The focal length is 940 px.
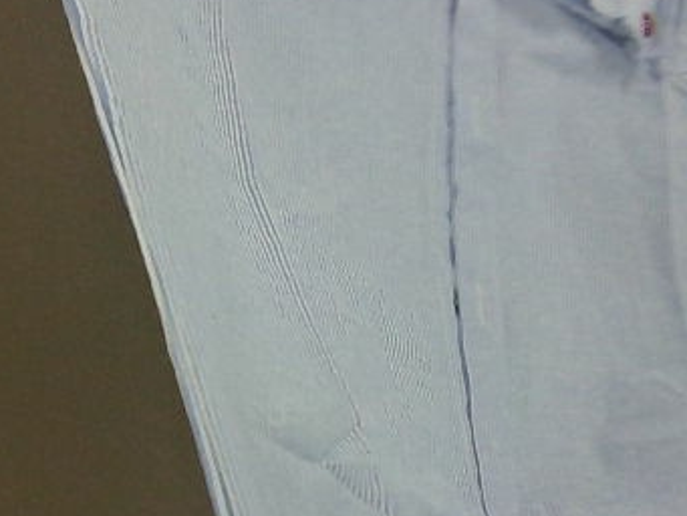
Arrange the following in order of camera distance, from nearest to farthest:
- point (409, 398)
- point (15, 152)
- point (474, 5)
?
1. point (15, 152)
2. point (409, 398)
3. point (474, 5)

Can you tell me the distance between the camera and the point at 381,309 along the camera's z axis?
336 mm

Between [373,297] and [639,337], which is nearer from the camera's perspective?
[373,297]

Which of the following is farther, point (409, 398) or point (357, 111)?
point (357, 111)

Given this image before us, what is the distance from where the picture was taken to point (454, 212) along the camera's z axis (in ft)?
1.19

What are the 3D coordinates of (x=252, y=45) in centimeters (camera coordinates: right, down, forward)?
(-3.3, -7.7, 34.1)

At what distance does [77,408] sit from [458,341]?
139mm

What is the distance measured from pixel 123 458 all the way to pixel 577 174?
0.716 ft

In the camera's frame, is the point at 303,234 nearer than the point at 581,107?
Yes

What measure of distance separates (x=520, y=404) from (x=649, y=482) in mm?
60

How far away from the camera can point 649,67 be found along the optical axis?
1.382 feet

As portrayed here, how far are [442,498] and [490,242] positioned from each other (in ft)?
0.34

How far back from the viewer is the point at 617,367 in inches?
14.86

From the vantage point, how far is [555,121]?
0.40 meters

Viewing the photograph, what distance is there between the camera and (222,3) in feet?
1.11

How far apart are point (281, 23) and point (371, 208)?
76mm

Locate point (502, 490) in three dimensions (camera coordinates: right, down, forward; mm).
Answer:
(55, 81, 332)

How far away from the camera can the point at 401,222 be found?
1.153 feet

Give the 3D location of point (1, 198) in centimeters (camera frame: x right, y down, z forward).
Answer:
(-10.9, -1.9, 28.9)

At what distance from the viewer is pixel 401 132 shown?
36.2 centimetres

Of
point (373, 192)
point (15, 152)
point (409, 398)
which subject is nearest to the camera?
point (15, 152)

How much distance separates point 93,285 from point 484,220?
15.4 centimetres

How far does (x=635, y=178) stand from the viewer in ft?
1.34
